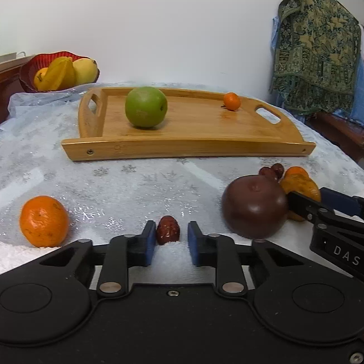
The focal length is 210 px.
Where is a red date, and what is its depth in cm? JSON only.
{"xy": [167, 230], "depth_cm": 15.4}
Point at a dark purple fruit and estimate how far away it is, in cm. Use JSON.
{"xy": [255, 207], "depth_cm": 15.9}
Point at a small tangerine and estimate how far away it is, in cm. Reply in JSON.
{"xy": [231, 100], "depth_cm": 40.1}
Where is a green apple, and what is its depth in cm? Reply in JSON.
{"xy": [146, 107], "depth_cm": 25.7}
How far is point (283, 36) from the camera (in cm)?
63.3
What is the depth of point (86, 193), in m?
0.19
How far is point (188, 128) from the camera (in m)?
0.31
